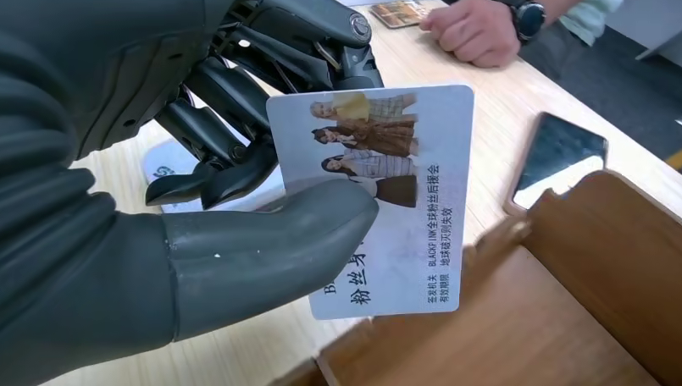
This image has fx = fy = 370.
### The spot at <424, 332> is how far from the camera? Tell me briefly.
Around 7.1 inches.

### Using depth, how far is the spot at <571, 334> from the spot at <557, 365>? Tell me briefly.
I'd say 0.6 inches.

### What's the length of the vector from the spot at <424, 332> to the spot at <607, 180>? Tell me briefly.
It's about 4.1 inches.

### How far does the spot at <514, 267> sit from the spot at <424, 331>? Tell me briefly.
Around 2.3 inches, point to point.

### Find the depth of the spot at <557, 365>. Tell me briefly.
Depth: 6.4 inches.

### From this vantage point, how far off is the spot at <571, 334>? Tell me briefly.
6.6 inches, roughly.

